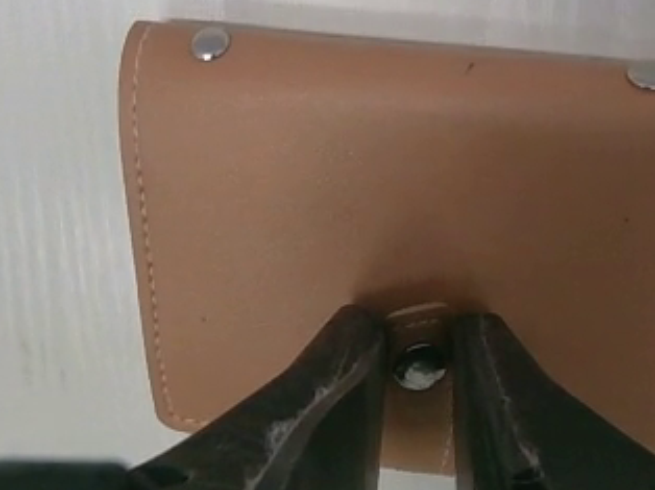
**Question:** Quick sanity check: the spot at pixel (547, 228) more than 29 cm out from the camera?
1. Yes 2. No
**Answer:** 2.

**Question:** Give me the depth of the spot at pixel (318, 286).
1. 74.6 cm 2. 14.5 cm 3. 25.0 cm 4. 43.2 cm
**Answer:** 2.

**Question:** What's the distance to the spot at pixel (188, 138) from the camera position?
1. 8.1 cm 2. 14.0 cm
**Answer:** 2.

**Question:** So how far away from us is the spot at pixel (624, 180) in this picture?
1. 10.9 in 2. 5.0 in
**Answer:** 2.

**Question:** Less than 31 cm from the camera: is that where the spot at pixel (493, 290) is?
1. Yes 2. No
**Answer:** 1.

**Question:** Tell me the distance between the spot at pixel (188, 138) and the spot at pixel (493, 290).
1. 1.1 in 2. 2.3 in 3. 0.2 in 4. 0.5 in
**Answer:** 2.

